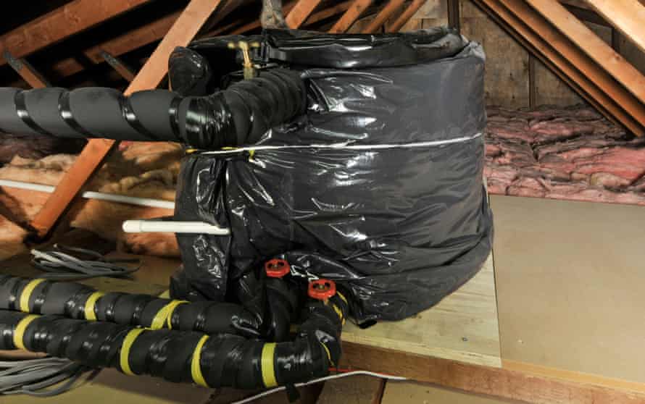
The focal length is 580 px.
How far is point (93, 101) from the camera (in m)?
0.99
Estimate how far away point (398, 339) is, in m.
1.20
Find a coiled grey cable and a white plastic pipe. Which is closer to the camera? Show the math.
Coiled grey cable: at (78, 266), depth: about 157.3 cm
White plastic pipe: at (172, 227), depth: about 123.1 cm
Compare the depths: 123.1 < 157.3
Closer: white plastic pipe
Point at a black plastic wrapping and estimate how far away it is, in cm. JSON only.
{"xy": [353, 177], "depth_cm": 120.8}
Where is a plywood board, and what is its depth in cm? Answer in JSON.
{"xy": [445, 326], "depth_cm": 123.1}
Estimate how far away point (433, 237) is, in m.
1.30
